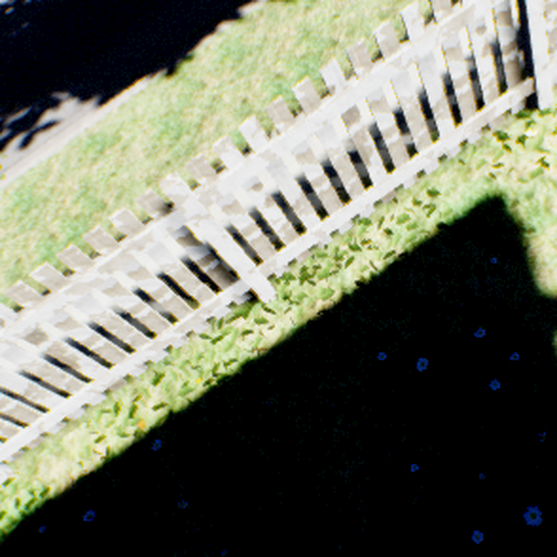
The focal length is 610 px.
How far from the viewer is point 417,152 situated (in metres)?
4.39

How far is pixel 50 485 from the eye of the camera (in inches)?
183

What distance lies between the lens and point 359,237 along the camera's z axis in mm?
4611

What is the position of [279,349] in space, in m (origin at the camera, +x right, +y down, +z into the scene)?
(0.03, 0.53, 4.37)

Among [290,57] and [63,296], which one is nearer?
[63,296]

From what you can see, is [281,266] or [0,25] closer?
[281,266]

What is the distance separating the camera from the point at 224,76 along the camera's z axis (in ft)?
21.1

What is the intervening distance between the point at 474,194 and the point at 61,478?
3.71 meters

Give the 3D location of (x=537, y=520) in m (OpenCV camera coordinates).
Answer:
(1.35, 1.26, 2.93)

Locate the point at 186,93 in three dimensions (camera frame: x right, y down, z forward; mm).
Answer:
(-895, -1858, 6579)

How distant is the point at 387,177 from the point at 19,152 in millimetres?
5070

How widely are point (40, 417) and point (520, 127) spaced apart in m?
4.18

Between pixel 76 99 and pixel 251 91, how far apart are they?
2.75 metres

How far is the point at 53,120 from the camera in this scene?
7.77 meters

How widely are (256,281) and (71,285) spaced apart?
1.23 meters

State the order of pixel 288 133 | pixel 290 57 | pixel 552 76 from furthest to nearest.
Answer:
pixel 290 57 > pixel 552 76 > pixel 288 133

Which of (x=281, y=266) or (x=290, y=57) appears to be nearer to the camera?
(x=281, y=266)

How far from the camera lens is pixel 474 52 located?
13.2 feet

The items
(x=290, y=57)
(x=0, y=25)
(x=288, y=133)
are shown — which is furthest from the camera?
(x=0, y=25)

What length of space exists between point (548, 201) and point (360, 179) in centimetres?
144

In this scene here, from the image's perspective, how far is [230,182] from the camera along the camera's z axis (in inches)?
154

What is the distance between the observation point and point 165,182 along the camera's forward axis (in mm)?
3781

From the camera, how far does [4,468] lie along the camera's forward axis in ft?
15.9
